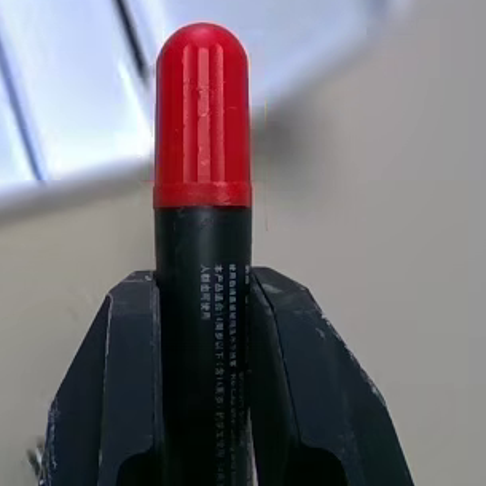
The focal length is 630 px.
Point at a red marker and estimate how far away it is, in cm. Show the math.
Location: (203, 113)
Edges: (158, 286), (248, 285)
Size in the image = sqrt((248 - 158)**2 + (286 - 285)**2) = 90 px
Actual size ~ 1.7 cm
Depth = focal length * actual size / size in the image = 630 * 1.7 / 90 = 11.9 cm
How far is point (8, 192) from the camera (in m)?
0.21
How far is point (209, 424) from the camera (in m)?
0.12
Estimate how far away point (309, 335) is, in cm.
10.0
